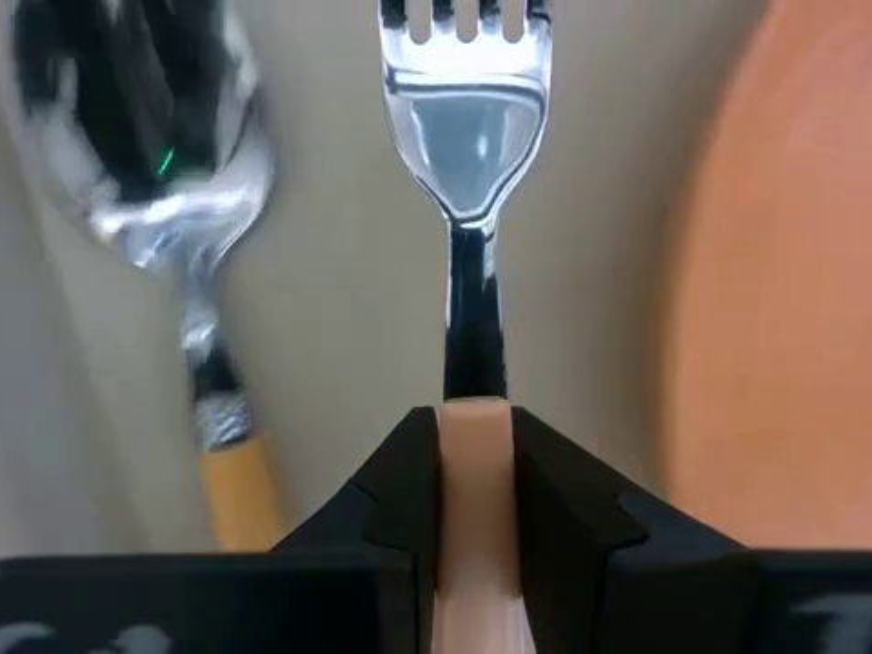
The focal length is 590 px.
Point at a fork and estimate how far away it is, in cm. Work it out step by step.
Pixel: (467, 89)
Opposite edges: (465, 42), (465, 396)
Span in the image = 396 - 42 = 354 px
Physical span ≈ 5.8 cm
Distance from the camera = focal length * physical span / span in the image = 590 * 5.8 / 354 = 9.7 cm
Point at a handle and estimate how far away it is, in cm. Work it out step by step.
Pixel: (237, 465)
Opposite edges: (209, 503), (275, 489)
Span in the image = sqrt((275 - 209)^2 + (503 - 489)^2) = 67 px
Physical span ≈ 1.5 cm
Distance from the camera = focal length * physical span / span in the image = 590 * 1.5 / 67 = 13.2 cm
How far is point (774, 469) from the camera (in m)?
0.162
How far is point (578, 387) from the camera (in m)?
0.149
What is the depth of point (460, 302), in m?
0.093
